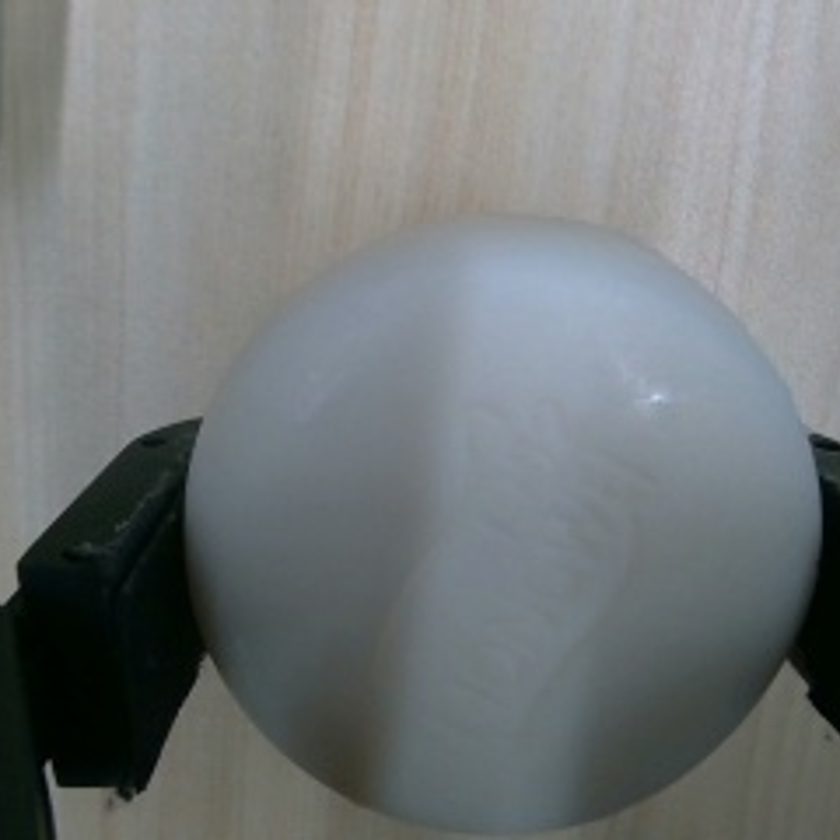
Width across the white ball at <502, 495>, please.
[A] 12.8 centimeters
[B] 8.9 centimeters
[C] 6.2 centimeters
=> [C] 6.2 centimeters
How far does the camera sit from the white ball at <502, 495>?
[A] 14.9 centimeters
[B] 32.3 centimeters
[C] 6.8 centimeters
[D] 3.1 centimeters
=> [C] 6.8 centimeters
